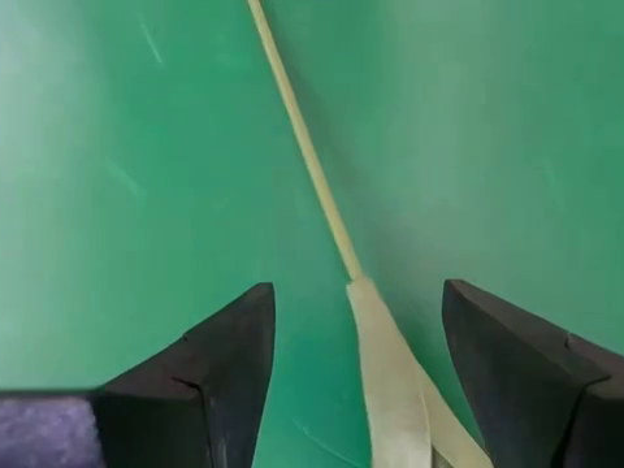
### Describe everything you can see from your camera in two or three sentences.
A long, thin, pale yellowish item lies on a shiny green surface, and it widens into a flatter part towards the bottom of the view. Two dark gripper fingers reach in from the lower left and lower right, on either side of the wider part. The surface has some light reflections and a few faint scratch-like marks.

### The pale stem @ 312,164: more than 300 millimetres from the lens or not?
No.

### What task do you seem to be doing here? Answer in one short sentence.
I seem to be reaching to pick up a long, thin, pale item.

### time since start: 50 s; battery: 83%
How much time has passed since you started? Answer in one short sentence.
50 seconds have passed since I started.

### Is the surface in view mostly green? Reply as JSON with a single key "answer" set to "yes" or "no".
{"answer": "yes"}

### From the spot at 154,346, how far is the spot at 477,135? In millimetres, please. Roughly is fine.
~136 millimetres

### I want to know how far the spot at 154,346 is from the camera. In millimetres, please. Roughly is fine.
Estimated at 144 millimetres.

